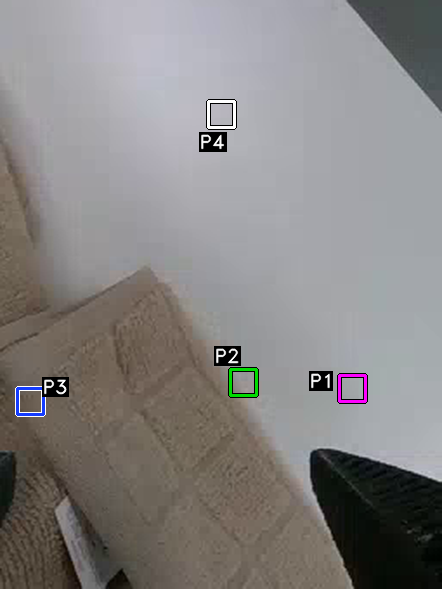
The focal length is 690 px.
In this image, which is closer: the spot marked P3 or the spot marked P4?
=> the spot marked P3
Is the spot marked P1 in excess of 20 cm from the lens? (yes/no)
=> yes
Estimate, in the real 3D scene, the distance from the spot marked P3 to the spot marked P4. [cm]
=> about 17.4 cm
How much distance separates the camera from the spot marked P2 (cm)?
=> about 27.9 cm
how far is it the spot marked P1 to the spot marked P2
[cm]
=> about 4.8 cm
